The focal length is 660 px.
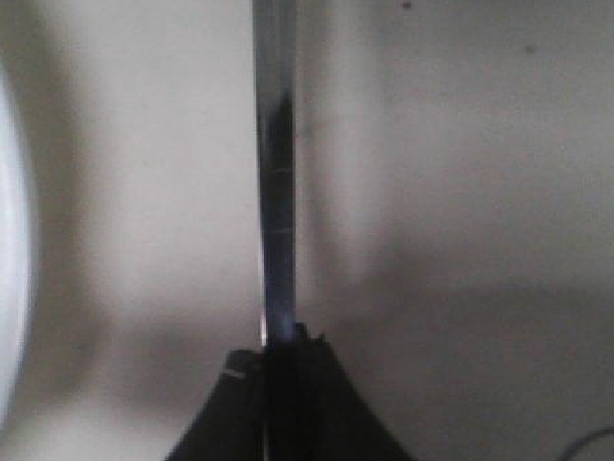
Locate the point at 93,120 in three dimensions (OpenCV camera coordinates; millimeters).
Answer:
(-44, -23, 135)

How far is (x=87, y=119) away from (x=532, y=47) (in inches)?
3.47

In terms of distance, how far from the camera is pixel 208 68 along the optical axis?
132mm

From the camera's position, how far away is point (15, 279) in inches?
5.20

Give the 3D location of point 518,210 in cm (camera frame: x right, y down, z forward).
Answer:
(4.0, -0.4, 13.0)

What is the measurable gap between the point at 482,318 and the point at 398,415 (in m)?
0.026

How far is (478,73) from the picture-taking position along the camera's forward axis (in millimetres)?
128

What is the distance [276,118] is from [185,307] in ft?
0.142

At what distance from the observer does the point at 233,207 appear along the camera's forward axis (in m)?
0.135

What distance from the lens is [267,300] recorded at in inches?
4.98

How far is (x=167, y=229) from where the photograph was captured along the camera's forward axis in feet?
0.447

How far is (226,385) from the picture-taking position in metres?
0.097

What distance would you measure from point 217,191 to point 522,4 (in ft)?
0.223

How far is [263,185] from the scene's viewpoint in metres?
0.131

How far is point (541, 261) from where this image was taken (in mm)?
131

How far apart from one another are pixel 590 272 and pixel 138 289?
8.9cm

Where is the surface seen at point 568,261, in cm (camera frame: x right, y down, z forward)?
(5.0, 0.6, 13.1)
